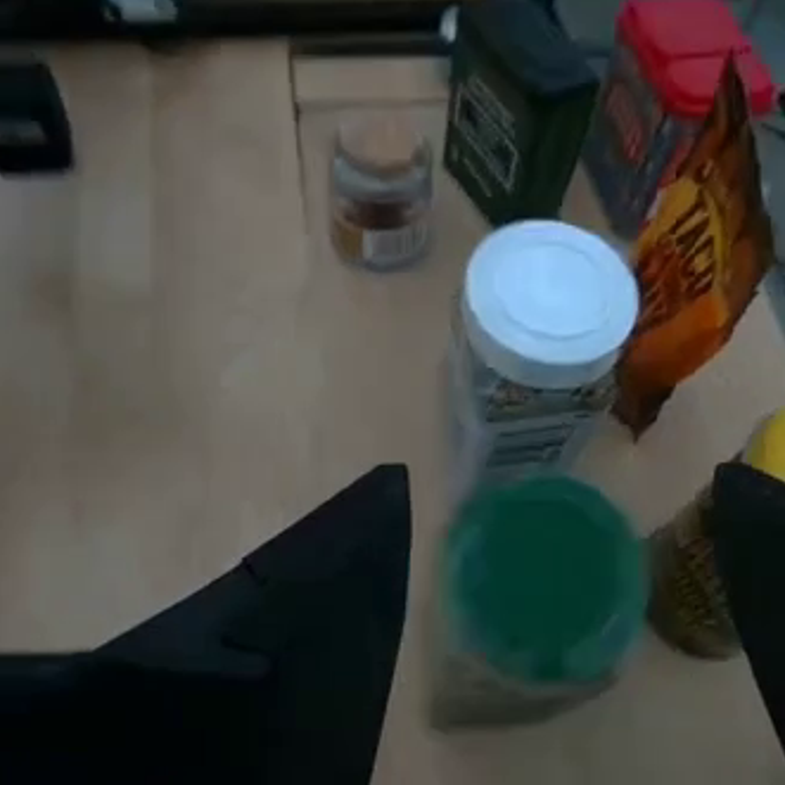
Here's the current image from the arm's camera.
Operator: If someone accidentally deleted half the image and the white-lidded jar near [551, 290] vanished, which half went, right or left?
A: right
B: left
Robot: A
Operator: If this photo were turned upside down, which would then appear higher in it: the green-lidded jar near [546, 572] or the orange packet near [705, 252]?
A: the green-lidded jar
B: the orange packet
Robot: A
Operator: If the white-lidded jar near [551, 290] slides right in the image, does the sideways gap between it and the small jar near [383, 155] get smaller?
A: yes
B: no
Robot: B
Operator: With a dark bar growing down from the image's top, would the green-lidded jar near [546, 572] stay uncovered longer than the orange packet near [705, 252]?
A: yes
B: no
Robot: A
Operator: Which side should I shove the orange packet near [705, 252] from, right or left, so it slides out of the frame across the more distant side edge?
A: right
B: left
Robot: A
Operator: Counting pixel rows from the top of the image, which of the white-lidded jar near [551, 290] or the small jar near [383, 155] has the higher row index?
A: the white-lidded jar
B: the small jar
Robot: A
